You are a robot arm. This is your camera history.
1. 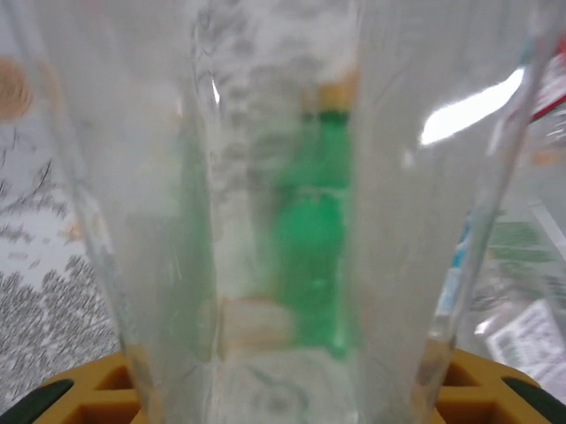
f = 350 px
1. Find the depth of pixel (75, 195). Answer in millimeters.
Roughly 206 mm.
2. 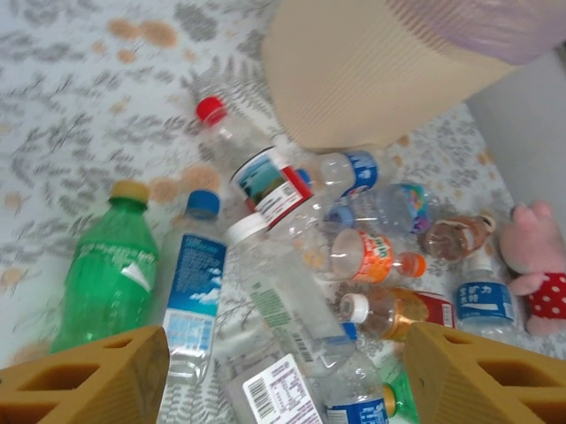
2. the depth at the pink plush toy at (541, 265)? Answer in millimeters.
Roughly 530 mm.
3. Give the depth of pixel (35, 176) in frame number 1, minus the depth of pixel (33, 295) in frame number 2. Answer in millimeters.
-66 mm.
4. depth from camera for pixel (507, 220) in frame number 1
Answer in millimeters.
Roughly 234 mm.
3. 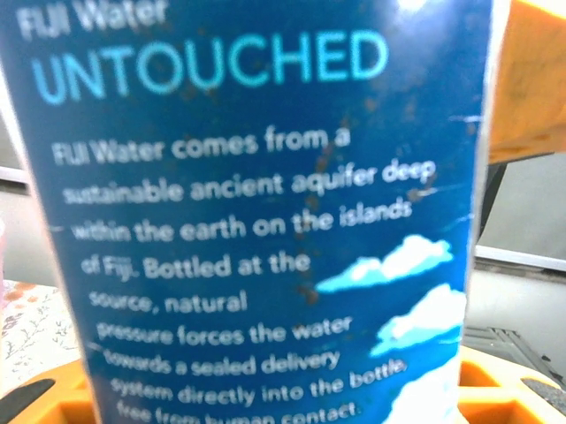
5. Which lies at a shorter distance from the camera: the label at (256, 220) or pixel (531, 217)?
The label at (256, 220).
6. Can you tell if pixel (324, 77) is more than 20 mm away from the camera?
Yep.
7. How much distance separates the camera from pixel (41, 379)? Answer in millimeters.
Roughly 65 mm.
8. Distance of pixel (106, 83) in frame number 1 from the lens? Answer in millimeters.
Roughly 210 mm.
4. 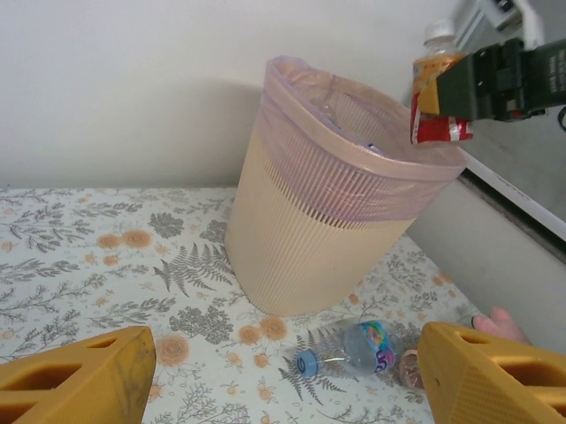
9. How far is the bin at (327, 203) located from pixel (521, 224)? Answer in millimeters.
Roughly 617 mm.
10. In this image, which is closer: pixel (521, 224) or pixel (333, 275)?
Pixel (333, 275).
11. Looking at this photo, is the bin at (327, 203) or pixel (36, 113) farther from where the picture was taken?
Pixel (36, 113).
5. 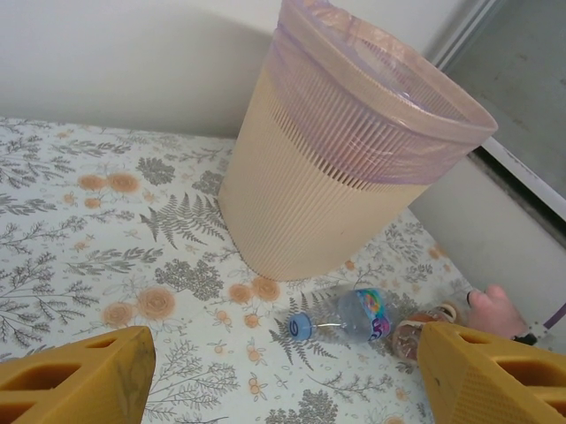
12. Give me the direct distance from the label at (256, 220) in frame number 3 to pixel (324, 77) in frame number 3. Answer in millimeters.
Roughly 21 mm.
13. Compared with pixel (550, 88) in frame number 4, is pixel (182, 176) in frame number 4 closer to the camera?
Nope.
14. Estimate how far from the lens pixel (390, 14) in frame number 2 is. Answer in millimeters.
Roughly 287 mm.
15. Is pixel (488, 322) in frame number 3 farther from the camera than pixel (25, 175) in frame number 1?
Yep.
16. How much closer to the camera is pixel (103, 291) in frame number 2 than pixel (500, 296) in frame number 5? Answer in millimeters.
344 mm.
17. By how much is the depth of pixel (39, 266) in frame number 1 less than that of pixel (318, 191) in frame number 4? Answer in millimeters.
184 mm.
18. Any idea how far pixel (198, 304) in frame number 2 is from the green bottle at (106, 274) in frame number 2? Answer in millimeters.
Roughly 69 mm.
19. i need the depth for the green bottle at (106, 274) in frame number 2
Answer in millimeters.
Roughly 243 mm.
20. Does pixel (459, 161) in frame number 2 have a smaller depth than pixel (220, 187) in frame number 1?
Nope.
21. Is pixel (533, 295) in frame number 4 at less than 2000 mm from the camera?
Yep.
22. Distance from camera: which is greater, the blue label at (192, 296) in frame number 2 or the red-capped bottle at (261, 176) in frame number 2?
The red-capped bottle.
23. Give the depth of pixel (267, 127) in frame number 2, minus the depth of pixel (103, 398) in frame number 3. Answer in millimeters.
386 mm.
